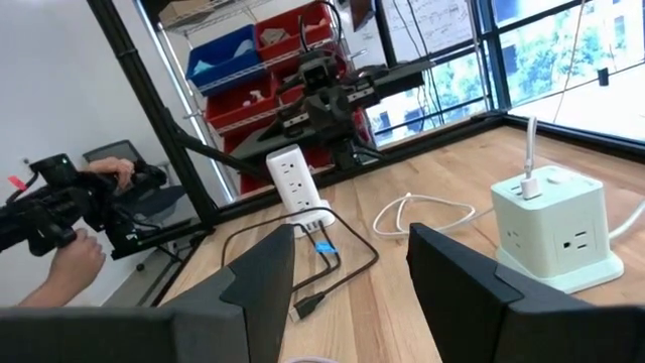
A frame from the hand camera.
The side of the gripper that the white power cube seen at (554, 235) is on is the right.
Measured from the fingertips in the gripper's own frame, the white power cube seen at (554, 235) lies 18.4 cm right, 8.2 cm down and 14.5 cm forward.
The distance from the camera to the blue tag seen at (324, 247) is 48.4 cm.
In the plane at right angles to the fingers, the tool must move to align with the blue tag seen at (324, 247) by 1.0 cm left and 20.5 cm down.
